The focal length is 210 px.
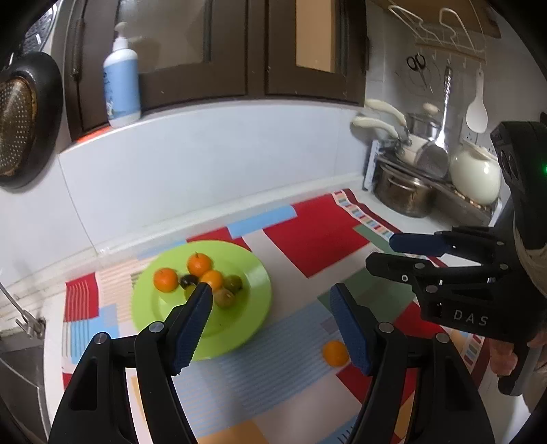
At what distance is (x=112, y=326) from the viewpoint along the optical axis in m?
0.232

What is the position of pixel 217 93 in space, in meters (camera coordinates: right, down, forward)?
(-0.103, -0.269, 0.334)

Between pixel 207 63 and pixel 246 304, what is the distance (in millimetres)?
428

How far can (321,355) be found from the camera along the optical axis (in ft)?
0.741

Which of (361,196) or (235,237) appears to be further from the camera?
(361,196)

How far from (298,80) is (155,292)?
0.521 m

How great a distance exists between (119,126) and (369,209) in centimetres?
57.7

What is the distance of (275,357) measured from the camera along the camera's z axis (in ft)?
0.744

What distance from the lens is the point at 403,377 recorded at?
0.146 feet

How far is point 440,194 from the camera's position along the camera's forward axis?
529 mm

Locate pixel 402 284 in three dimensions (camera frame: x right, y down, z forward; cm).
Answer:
(23.4, 9.4, 31.1)

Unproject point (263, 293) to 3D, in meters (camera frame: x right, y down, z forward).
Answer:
(-0.011, 0.087, 0.288)

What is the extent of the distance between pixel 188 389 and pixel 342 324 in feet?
0.704

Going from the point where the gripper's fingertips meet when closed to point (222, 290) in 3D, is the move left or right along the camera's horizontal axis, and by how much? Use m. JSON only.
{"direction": "left", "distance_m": 0.066}

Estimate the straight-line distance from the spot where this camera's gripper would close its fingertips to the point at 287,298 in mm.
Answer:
183

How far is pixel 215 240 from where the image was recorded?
0.372 metres

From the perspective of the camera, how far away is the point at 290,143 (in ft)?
1.343

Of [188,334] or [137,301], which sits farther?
[137,301]

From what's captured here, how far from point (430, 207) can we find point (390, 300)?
0.372 metres

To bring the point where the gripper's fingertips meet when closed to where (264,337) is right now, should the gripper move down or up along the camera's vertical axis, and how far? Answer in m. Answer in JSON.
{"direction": "down", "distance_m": 0.103}

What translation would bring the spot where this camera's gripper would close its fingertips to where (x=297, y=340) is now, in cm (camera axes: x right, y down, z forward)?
(3.5, 10.6, 11.5)

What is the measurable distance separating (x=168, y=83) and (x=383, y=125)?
1.598 feet

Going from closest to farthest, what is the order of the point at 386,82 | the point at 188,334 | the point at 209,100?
the point at 188,334
the point at 209,100
the point at 386,82

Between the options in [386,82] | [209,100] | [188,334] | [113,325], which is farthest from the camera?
[386,82]

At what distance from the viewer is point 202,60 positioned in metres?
0.289

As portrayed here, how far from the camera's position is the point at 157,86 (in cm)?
26.8

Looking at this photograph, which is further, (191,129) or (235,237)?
(235,237)
